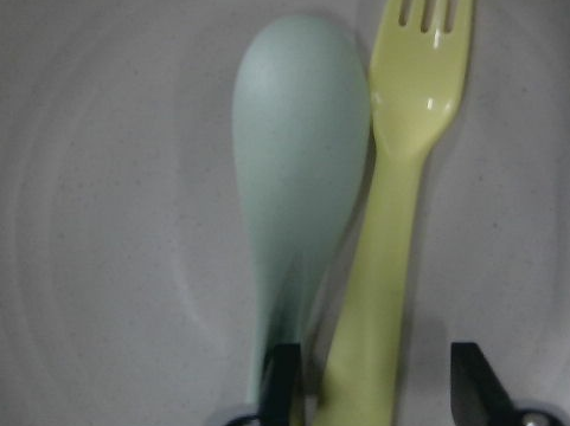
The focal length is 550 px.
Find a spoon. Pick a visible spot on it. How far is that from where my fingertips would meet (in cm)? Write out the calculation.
Where the fingertips would meet: pixel (375, 376), depth ≈ 16.0 cm
Spoon: pixel (301, 90), depth ≈ 14.4 cm
Ahead = object depth − fingertip depth = 14.4 − 16.0 = -1.6 cm
Right of the fingertips ≈ -2.1 cm
Down from the fingertips ≈ -8.1 cm
Total distance = √(ahead² + right² + down²) = √((-1.6)² + (-2.1)² + (-8.1)²) = 8.5 cm
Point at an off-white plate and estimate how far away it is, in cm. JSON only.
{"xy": [103, 276], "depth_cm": 15.8}
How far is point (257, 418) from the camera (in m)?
0.116
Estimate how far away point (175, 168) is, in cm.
15.6
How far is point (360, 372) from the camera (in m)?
0.151
